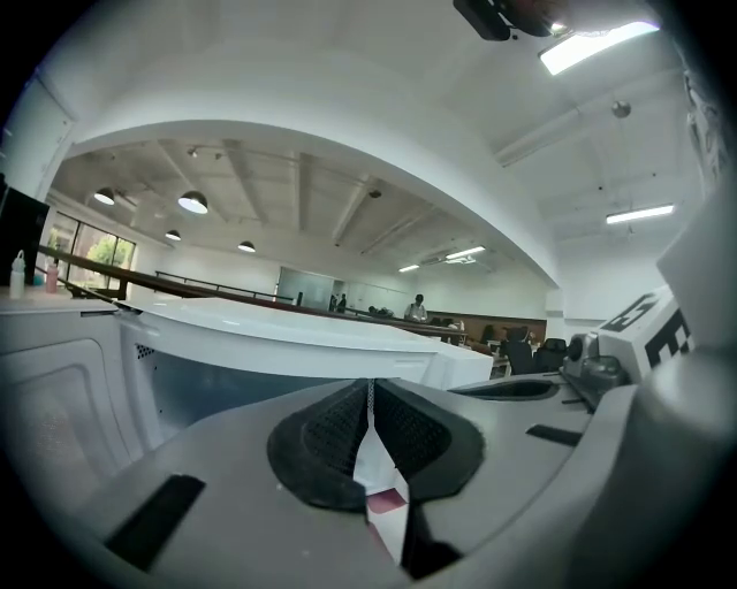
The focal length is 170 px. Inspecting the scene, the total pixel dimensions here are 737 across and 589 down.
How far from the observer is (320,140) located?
3.331 ft

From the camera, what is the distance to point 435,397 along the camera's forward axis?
7.2 cm

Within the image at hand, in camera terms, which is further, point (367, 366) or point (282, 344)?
point (367, 366)

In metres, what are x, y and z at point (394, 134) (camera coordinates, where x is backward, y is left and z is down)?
(-1.220, -0.225, -1.420)

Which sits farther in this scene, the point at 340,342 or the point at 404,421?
the point at 340,342

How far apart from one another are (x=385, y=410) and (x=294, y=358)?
0.094 m

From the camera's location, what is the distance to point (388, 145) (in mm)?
1191

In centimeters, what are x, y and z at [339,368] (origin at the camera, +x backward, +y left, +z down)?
(-16.1, 2.9, 7.4)

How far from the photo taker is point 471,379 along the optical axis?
0.202 metres

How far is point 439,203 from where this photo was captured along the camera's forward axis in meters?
1.553

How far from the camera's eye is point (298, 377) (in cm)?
14.6

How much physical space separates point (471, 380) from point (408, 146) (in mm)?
1798

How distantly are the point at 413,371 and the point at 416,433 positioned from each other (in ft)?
0.464

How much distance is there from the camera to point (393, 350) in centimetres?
18.6

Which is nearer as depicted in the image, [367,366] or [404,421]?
[404,421]

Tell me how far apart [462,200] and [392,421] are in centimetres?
194.1

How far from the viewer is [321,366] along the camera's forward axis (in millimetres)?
154
